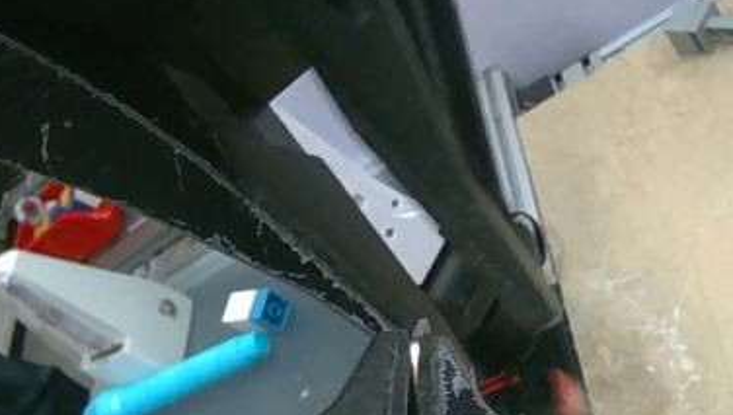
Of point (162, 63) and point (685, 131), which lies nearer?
point (162, 63)

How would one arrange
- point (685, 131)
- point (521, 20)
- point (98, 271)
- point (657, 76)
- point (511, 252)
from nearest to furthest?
point (511, 252), point (685, 131), point (657, 76), point (521, 20), point (98, 271)

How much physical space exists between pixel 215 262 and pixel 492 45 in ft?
1.30

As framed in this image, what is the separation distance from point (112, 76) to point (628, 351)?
512mm

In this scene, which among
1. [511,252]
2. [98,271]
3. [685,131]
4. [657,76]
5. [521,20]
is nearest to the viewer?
[511,252]

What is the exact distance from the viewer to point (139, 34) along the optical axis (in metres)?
0.14

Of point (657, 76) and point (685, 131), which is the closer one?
point (685, 131)

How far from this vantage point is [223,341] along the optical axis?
34.73 inches

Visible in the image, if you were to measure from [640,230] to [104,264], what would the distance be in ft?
2.72

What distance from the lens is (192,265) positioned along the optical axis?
1.00 m

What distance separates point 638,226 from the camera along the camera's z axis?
2.064 feet

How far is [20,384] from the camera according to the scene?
5.317ft

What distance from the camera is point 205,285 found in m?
0.96

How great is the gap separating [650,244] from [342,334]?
0.961 feet

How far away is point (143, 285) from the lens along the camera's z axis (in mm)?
914

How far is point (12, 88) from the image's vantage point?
125 mm

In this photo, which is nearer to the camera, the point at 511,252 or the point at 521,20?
the point at 511,252

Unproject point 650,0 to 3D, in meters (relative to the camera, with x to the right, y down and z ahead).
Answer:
(0.262, -0.190, 0.771)

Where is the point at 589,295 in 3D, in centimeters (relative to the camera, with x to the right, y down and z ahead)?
(16.9, 6.6, 62.6)

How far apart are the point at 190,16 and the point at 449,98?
0.05 metres

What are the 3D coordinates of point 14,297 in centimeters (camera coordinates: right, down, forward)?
(-33.6, 8.7, 83.1)

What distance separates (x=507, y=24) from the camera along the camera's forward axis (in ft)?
2.61
